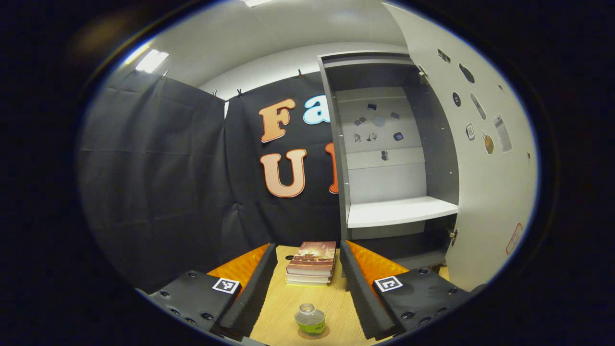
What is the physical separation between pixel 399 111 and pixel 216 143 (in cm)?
114.7

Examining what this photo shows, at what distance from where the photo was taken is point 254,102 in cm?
103.3

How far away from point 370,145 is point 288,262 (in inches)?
29.80

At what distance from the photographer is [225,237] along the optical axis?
835 millimetres

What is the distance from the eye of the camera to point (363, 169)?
2.027 ft

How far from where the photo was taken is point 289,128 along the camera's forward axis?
3.070 feet

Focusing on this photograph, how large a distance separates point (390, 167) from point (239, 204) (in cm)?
97.7

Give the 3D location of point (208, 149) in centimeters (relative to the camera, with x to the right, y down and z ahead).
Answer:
(-65.9, -19.3, 87.6)

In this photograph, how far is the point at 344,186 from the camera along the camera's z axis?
381mm

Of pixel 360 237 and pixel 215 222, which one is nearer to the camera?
pixel 360 237

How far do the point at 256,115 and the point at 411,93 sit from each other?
100.0 centimetres

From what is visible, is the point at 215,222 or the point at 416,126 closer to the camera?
the point at 416,126

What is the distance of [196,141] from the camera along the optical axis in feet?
2.55

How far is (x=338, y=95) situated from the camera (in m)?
0.67

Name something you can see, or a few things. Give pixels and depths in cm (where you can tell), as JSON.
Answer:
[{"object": "round brown coaster", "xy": [322, 335]}, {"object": "tall grey cabinet", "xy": [384, 144], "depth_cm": 59.0}]

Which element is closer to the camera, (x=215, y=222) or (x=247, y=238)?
(x=215, y=222)

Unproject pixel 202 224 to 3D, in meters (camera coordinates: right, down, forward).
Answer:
(-0.610, 0.333, 0.709)

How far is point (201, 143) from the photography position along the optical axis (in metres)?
0.82
